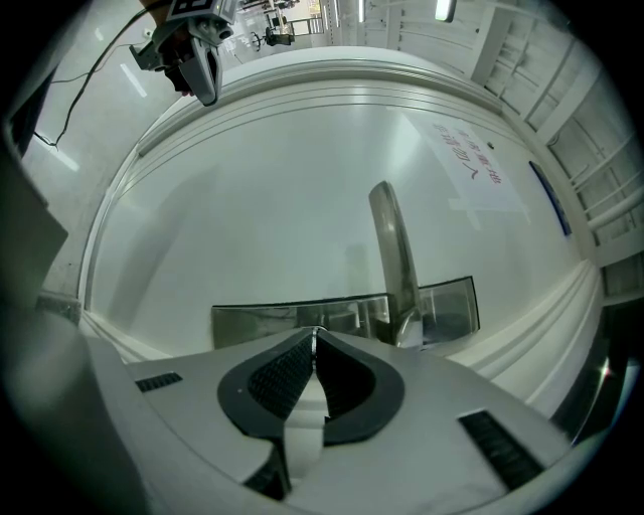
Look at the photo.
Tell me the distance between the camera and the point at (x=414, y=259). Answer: 16.5cm
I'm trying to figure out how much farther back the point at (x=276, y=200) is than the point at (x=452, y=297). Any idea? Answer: 6.3cm
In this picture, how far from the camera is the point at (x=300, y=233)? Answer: 18.6cm
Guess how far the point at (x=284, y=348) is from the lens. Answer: 7.7cm
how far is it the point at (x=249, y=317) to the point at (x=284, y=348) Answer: 10.1cm
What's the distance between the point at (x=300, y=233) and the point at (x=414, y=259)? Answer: 14.2cm
